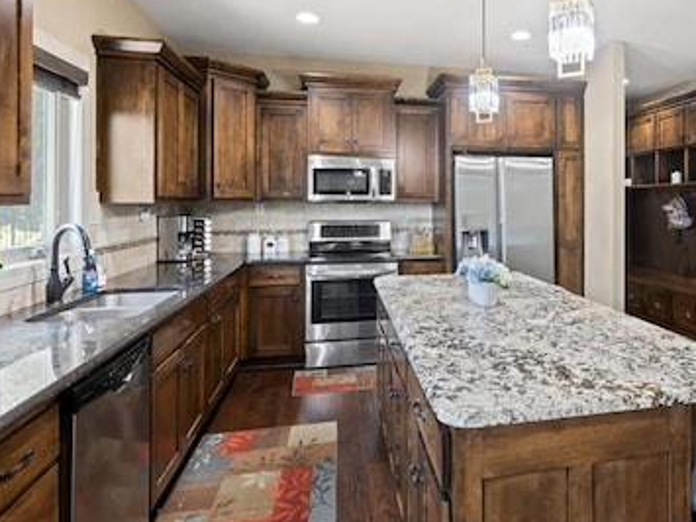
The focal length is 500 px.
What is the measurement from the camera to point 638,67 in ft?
14.5

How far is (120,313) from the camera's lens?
2763 millimetres

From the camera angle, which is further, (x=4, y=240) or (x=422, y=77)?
(x=422, y=77)

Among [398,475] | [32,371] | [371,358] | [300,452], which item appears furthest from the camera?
[371,358]

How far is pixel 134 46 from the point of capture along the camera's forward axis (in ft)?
10.5

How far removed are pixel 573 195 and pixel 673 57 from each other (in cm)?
168

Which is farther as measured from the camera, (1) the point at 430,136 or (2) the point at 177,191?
(1) the point at 430,136

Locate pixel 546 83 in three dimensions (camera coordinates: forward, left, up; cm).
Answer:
(417, -184, 165)

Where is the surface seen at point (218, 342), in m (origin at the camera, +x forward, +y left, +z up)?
(3.62, 0.79, -0.50)

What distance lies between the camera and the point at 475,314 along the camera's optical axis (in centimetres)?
208

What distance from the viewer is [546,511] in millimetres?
1235

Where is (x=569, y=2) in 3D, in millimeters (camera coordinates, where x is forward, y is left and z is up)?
(1570, -796, 931)

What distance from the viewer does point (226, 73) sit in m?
4.28

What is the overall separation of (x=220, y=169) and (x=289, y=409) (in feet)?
6.58

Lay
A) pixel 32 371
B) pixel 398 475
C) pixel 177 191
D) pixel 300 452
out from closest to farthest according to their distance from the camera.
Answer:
pixel 32 371, pixel 398 475, pixel 300 452, pixel 177 191

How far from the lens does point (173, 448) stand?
2739mm

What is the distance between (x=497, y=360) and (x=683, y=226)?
460 cm

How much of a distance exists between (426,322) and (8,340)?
4.83 ft

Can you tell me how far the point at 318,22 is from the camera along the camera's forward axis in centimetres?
381

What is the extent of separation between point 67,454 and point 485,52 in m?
4.04

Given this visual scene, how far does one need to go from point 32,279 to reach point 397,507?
2015mm

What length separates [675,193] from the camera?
196 inches

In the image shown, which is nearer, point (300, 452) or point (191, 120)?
point (300, 452)
